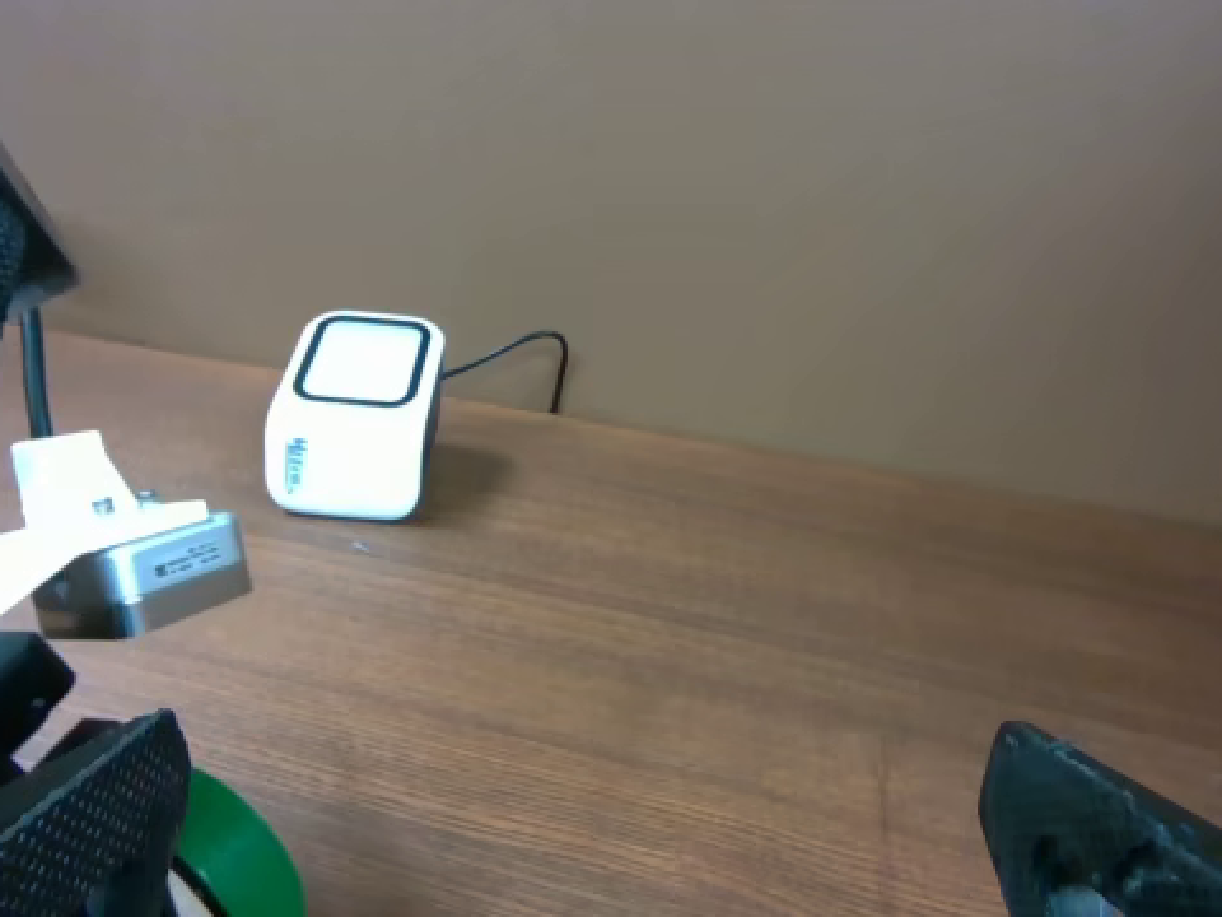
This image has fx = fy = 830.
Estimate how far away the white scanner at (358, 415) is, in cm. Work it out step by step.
Real size ≈ 9.5 cm
Opposite edges: (270, 406), (437, 423)
Apparent size = √((437 - 270)² + (423 - 406)²) = 168 px
Distance = focal length · real size / apparent size = 830 · 9.5 / 168 = 46.9 cm
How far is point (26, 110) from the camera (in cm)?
62.2
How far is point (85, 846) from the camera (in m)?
0.08
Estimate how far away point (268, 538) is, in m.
0.45
